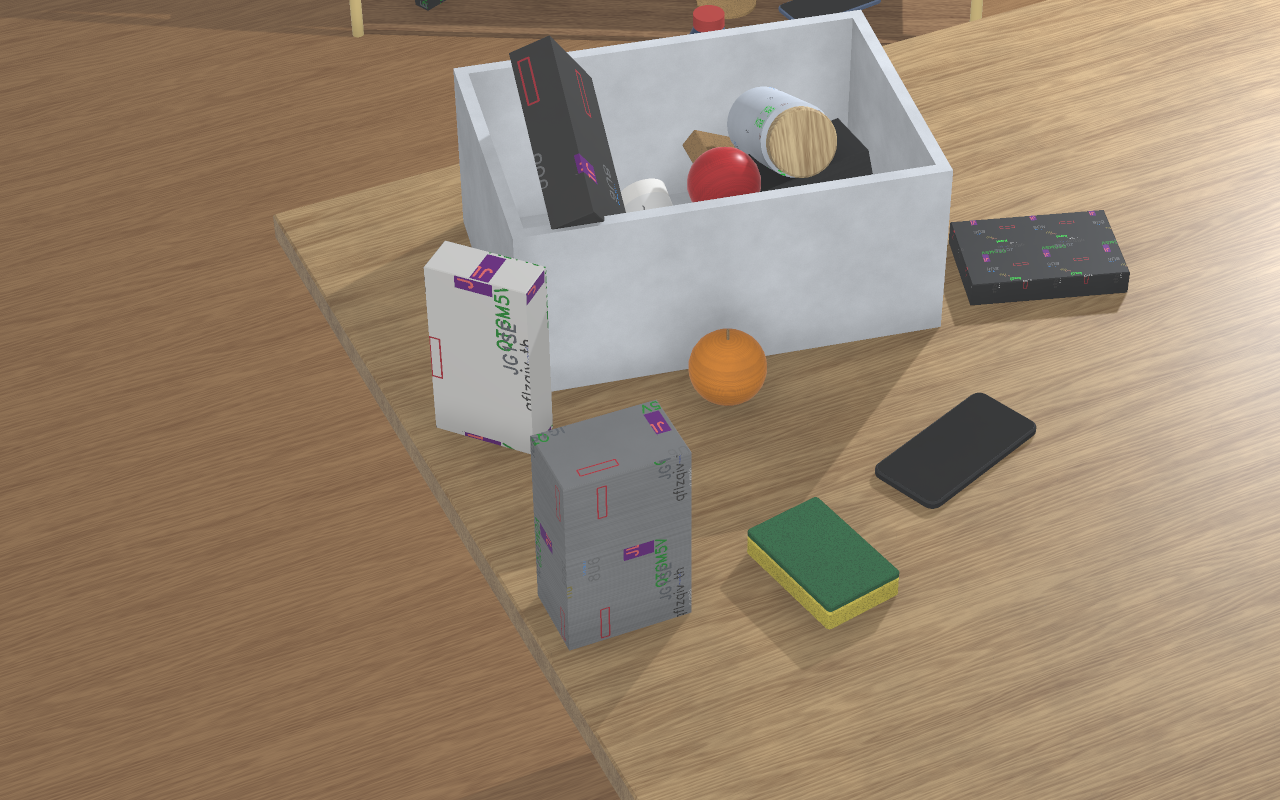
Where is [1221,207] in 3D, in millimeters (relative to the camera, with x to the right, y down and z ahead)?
(543, -180, 2516)

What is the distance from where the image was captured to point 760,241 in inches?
89.55

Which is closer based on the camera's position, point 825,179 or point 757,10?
point 825,179

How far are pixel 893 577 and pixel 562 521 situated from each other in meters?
0.28

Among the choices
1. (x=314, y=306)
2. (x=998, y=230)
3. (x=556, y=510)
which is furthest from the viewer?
(x=314, y=306)

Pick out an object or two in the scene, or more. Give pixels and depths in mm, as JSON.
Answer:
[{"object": "sponge", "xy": [822, 562], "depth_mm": 2123}]

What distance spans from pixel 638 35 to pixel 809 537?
1.84 m

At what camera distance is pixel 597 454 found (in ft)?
6.58

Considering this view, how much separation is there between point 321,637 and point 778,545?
3.143 feet

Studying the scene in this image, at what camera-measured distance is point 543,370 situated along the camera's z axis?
2.23m

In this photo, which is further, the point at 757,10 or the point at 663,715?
the point at 757,10

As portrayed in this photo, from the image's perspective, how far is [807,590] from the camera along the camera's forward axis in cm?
210.3

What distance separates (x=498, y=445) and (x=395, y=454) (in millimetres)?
939

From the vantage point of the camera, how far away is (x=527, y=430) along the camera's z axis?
2.25 meters

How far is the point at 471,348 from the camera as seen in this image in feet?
7.26

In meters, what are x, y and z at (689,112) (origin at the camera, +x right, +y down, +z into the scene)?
(0.046, -0.265, 2.481)

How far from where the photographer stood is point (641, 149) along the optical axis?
8.185ft

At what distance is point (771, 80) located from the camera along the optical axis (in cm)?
248.0
